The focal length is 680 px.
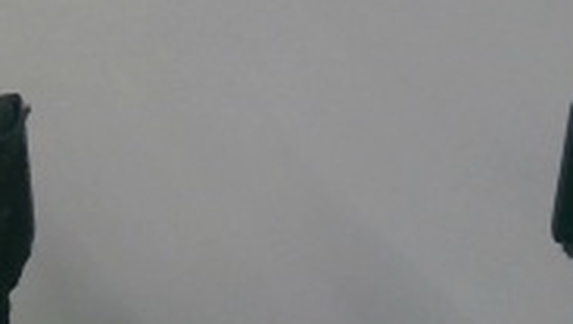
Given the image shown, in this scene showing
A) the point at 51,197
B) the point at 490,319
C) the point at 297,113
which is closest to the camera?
the point at 51,197

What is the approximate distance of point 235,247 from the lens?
0.17 m

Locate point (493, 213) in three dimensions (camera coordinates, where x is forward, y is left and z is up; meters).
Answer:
(0.201, -0.058, -0.014)

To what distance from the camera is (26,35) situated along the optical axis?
0.18 metres

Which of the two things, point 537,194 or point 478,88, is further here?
point 478,88

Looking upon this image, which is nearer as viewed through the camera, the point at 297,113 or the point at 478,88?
the point at 297,113

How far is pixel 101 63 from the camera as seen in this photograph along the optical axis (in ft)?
0.61

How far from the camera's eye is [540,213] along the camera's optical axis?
0.21 metres

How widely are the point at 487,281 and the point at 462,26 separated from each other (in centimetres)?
11.2

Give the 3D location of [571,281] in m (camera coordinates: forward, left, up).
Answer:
(0.194, -0.077, -0.032)

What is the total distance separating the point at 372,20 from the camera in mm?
241

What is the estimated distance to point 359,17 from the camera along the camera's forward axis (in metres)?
0.24

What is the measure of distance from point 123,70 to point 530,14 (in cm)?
17.7

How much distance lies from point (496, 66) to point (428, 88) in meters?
0.04

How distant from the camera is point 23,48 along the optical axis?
0.18 m

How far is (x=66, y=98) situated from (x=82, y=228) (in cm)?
4.0

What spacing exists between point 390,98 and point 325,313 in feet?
0.27

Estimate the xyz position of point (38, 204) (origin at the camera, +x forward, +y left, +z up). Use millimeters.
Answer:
(153, 57, -10)

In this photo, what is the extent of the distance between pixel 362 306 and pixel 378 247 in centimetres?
1.8

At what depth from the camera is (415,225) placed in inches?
7.41

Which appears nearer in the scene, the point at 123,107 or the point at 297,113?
the point at 123,107

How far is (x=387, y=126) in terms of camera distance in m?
0.21

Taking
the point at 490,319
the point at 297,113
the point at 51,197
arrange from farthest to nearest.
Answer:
the point at 297,113
the point at 490,319
the point at 51,197
